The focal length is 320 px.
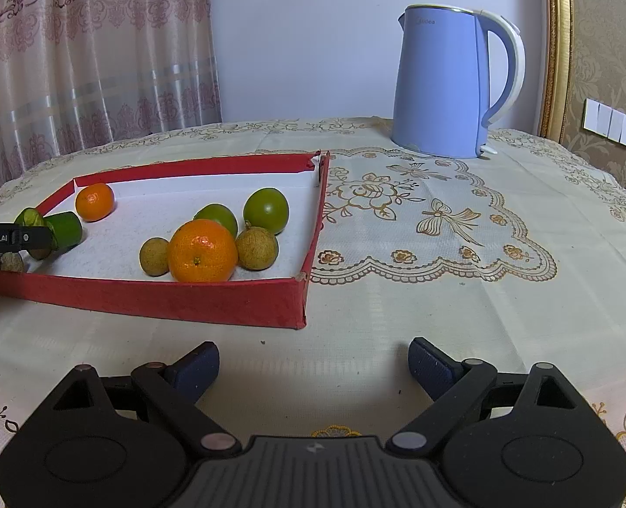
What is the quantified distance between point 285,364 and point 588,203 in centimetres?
42.9

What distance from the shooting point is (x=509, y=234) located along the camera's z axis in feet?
0.81

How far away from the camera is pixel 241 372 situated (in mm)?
146

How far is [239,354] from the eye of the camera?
156 mm

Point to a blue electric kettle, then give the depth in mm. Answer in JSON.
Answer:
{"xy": [441, 83], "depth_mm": 375}

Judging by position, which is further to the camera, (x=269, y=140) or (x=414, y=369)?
(x=269, y=140)

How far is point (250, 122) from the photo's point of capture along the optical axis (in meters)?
0.60

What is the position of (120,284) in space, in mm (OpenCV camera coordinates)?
(-104, 15, 153)

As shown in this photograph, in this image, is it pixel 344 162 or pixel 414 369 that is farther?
pixel 344 162

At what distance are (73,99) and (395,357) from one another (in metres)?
1.16

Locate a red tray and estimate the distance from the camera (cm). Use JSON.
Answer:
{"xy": [152, 298], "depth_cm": 16.0}

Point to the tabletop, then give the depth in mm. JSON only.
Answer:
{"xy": [404, 283], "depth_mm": 199}

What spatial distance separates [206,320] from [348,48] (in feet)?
3.52

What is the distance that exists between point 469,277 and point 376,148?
287 mm

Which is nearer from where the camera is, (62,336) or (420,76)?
(62,336)

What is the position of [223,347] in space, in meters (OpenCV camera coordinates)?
(-0.046, 0.048, 0.159)

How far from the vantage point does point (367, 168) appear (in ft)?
1.20

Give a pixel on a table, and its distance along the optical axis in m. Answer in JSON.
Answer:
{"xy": [448, 283], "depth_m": 0.197}

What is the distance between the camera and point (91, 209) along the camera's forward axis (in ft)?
0.89

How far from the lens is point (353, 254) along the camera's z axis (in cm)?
22.7

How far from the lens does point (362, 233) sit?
250mm
